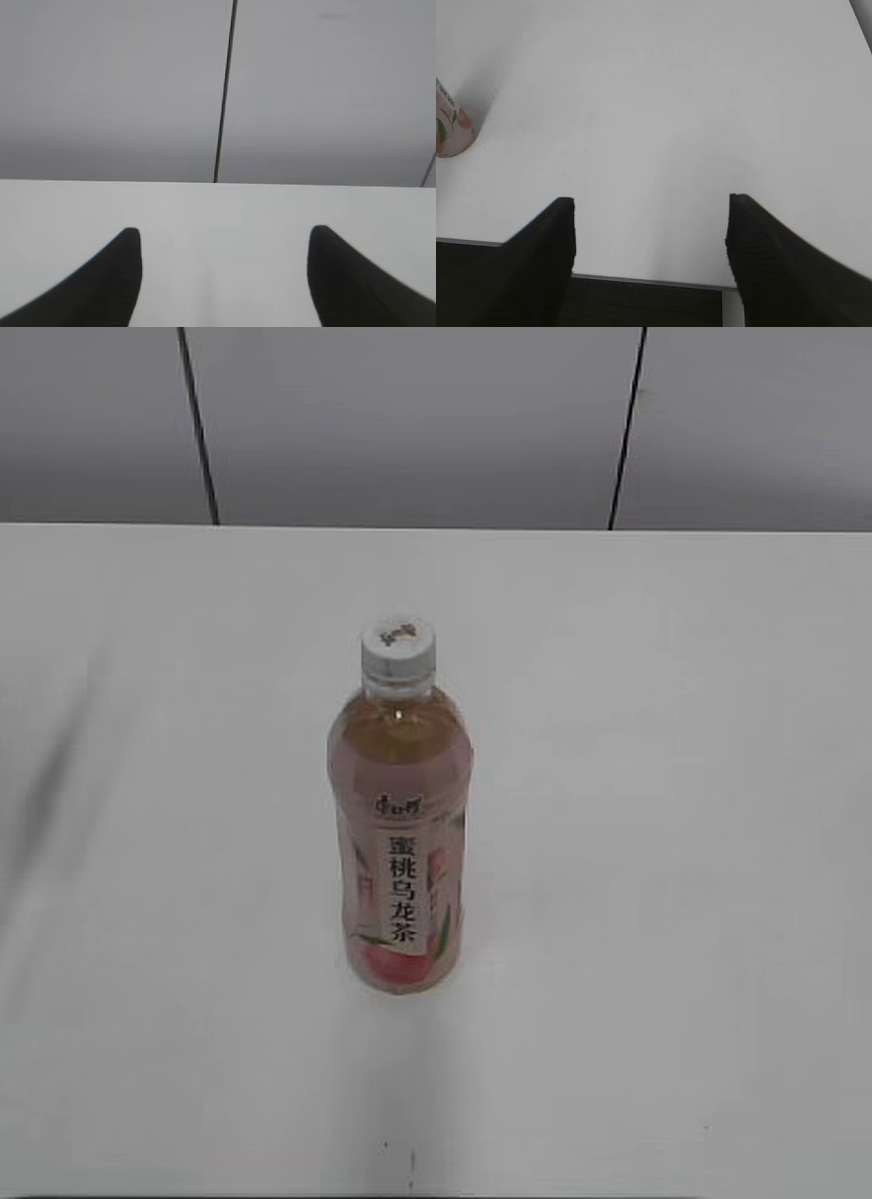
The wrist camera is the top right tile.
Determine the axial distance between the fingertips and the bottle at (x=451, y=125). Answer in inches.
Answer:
Still 10.9 in.
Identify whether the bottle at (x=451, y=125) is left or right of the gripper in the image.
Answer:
I'd say left.
